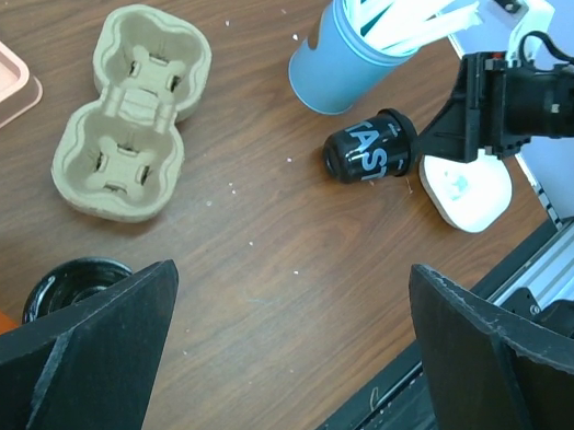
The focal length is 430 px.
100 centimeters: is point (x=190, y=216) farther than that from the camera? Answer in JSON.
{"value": false}
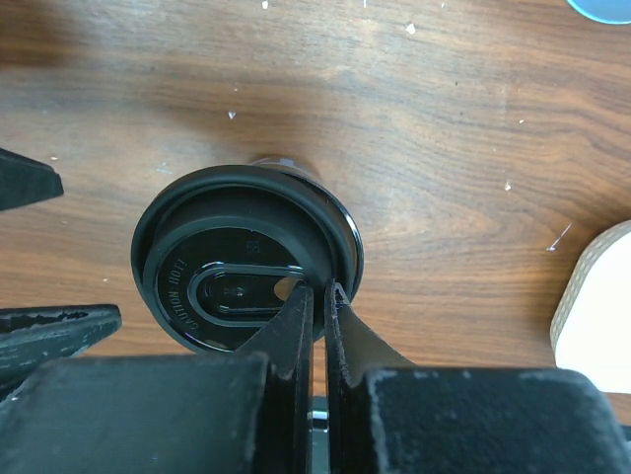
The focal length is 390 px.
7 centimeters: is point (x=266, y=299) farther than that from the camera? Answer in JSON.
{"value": true}
